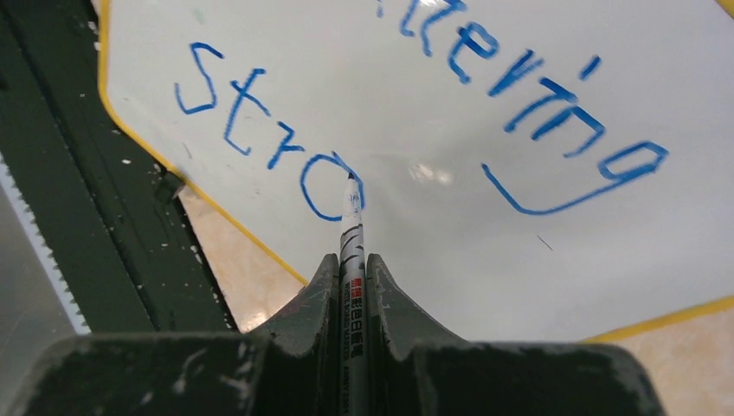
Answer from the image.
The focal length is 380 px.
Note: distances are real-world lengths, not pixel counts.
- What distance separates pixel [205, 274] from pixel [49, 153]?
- Approximately 6.5 inches.
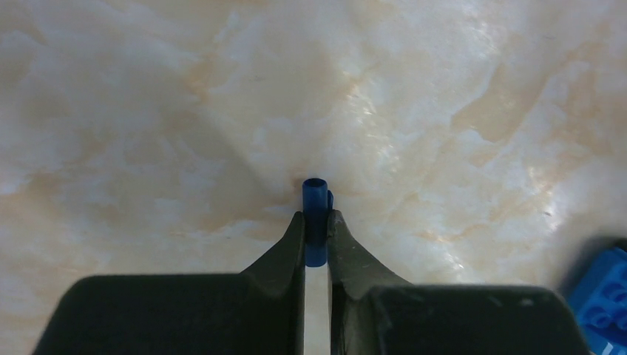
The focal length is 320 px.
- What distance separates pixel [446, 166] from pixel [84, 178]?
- Approximately 6.2 inches.
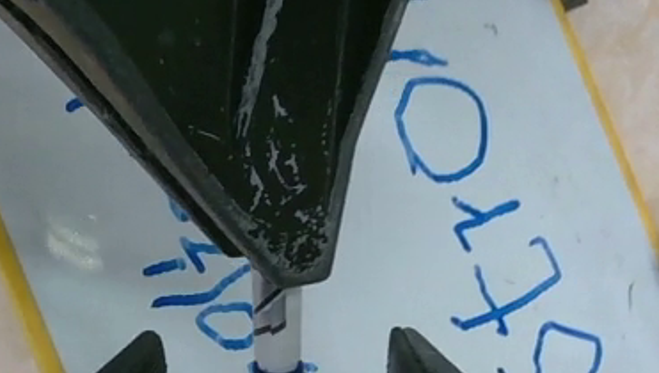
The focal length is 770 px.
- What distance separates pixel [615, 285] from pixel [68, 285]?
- Approximately 9.4 inches.
